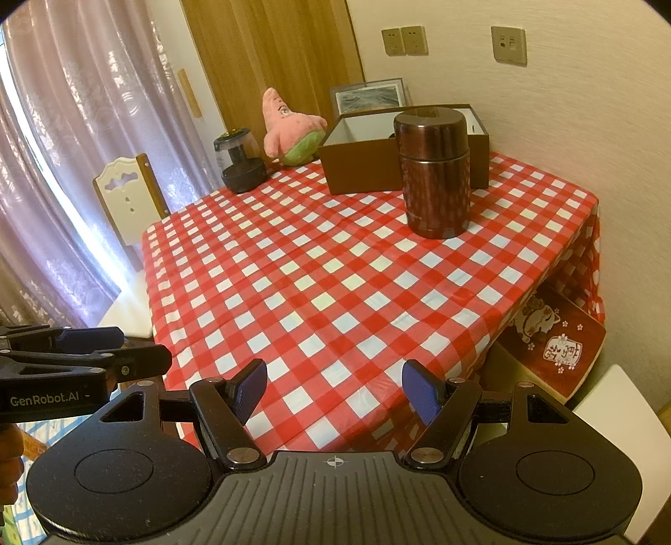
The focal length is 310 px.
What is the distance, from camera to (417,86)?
74.4 centimetres

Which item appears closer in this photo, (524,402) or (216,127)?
(524,402)

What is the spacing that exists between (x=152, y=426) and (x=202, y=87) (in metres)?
1.051

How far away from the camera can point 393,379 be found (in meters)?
0.330

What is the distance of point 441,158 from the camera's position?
384 mm

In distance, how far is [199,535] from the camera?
3.4 cm

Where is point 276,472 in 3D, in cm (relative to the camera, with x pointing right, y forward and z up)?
(-1.1, 5.2, -3.5)

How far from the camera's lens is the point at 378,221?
21.81 inches

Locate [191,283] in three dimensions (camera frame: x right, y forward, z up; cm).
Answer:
(-26.8, 55.2, 1.2)

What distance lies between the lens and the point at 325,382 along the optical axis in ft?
1.148

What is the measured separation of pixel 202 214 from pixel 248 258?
0.304 meters

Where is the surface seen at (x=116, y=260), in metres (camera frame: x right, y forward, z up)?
(-1.235, 1.466, 0.166)

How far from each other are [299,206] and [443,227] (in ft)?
1.071

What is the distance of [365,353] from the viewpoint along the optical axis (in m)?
0.367

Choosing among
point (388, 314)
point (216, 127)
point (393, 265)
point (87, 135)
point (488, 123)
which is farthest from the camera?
point (87, 135)

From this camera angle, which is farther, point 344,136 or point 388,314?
point 344,136

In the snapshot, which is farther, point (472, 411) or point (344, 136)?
point (344, 136)

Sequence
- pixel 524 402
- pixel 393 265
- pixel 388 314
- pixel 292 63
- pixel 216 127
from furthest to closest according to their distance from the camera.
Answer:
pixel 216 127 → pixel 292 63 → pixel 393 265 → pixel 388 314 → pixel 524 402

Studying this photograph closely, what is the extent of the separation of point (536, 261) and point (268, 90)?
0.799 meters

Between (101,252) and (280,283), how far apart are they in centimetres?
151.1

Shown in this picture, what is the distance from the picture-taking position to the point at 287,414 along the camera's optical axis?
1.080ft

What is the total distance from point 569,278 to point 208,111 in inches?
46.13

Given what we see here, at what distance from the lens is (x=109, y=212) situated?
1112 mm
